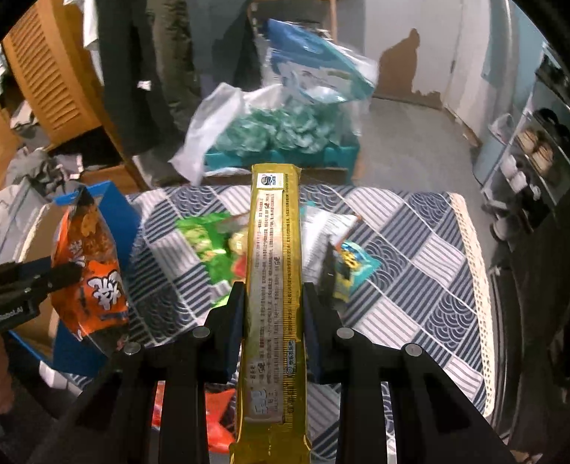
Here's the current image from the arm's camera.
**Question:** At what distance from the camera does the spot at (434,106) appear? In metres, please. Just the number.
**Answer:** 1.283

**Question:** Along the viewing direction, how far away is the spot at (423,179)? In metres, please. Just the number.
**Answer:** 0.898

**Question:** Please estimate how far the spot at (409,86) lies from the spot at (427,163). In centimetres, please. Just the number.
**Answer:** 73.5

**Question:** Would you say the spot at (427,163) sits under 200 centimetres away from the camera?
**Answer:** Yes

